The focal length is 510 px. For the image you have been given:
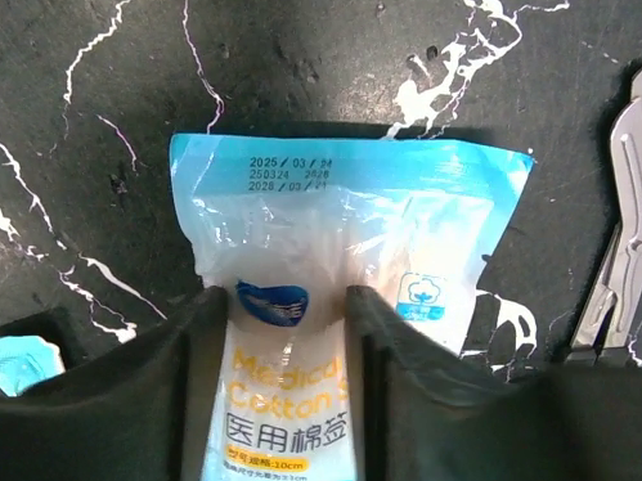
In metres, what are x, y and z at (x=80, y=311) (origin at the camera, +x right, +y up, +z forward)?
(-0.071, -0.021, 0.148)

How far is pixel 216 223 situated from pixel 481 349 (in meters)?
0.105

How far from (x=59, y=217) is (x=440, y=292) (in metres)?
0.106

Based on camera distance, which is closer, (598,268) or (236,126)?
(236,126)

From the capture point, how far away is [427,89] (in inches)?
5.16

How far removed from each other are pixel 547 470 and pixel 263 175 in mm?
102

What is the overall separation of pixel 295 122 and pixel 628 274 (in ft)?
0.392

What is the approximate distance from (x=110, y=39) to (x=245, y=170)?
0.043 metres

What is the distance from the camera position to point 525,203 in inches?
6.00

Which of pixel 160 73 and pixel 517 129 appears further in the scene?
pixel 517 129

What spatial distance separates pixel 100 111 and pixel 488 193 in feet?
0.326

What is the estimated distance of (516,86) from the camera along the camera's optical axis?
0.441ft

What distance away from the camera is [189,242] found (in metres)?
0.142

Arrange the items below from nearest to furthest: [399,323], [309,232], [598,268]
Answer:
[399,323] < [309,232] < [598,268]

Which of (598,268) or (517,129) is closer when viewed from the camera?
(517,129)

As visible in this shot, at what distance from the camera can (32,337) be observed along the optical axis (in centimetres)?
14.3

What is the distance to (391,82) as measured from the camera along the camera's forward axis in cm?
12.9

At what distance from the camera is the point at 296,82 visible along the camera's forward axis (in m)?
0.125

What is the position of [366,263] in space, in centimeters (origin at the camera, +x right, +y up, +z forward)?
(1.2, -0.6, 13.7)

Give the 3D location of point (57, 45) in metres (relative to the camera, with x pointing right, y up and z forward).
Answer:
(-0.060, 0.044, 0.113)

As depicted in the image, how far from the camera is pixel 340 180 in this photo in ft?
0.419

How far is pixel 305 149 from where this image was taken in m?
0.127

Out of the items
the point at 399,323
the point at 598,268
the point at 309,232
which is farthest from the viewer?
the point at 598,268
